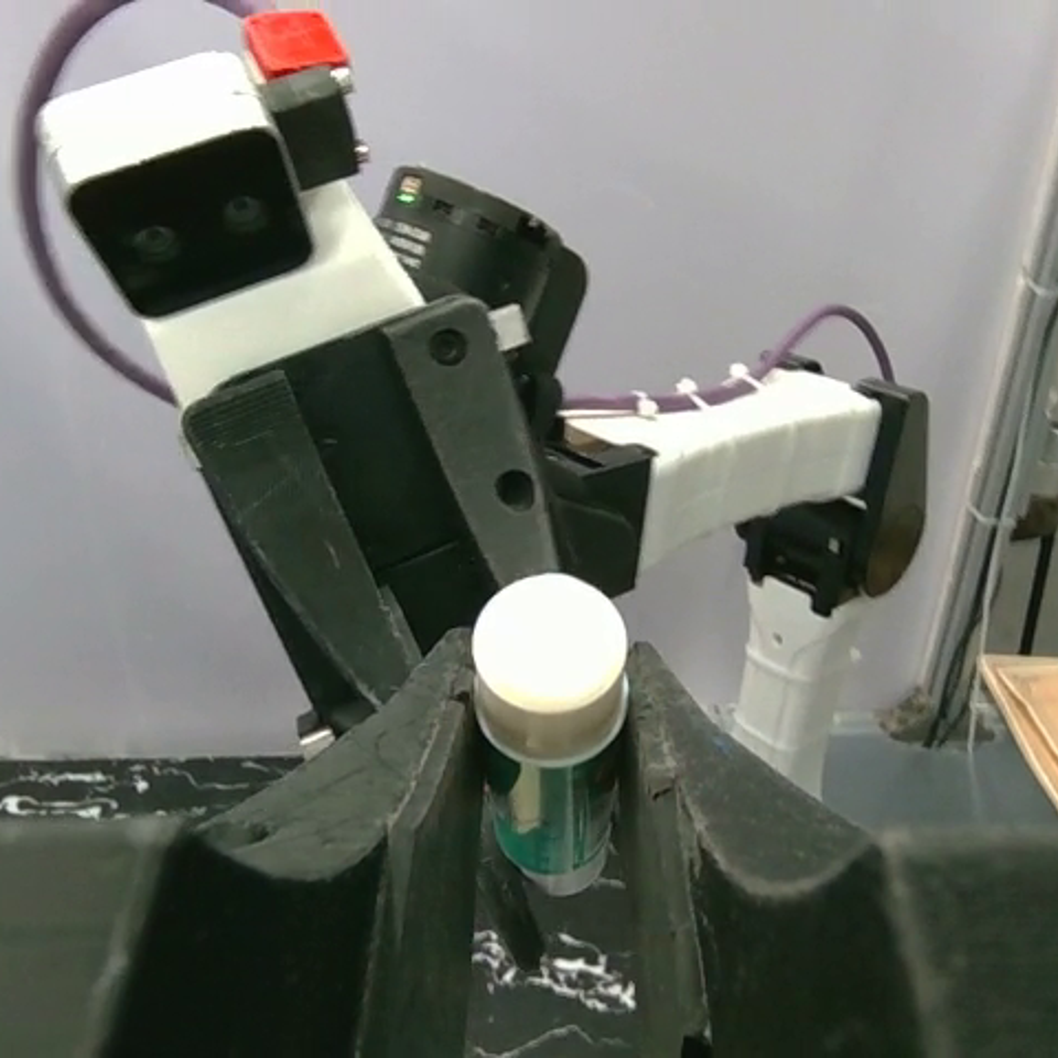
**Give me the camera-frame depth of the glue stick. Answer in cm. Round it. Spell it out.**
eleven centimetres

